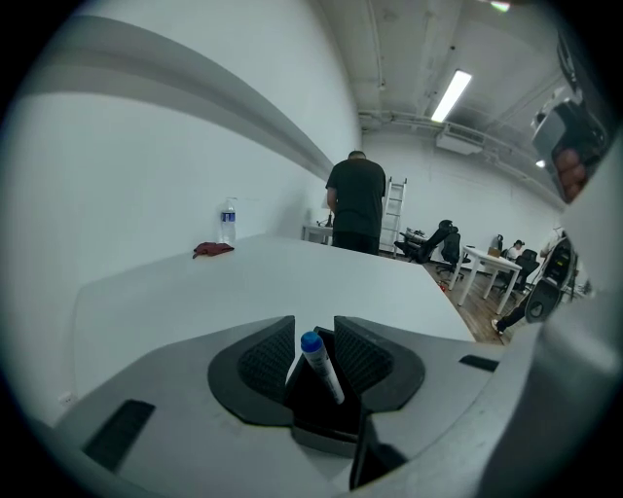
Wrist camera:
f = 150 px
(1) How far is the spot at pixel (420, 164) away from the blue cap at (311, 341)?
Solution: They're about 378.2 centimeters apart.
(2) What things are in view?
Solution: Table, bottle, marker, dark red cloth, people, chairs, desks, ladder, gripper.
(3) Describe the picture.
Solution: A fisheye view from a gripper shows a marker between its jaws, a white table with a bottle and a dark red cloth, and people in a white-walled room behind.
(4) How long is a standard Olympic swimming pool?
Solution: A standard Olympic swimming pool is 50 metres long.
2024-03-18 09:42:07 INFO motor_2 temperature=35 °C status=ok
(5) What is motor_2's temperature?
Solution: Motor_2's temperature is 35 °C.
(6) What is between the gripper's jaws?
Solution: It is a white marker with a blue end.
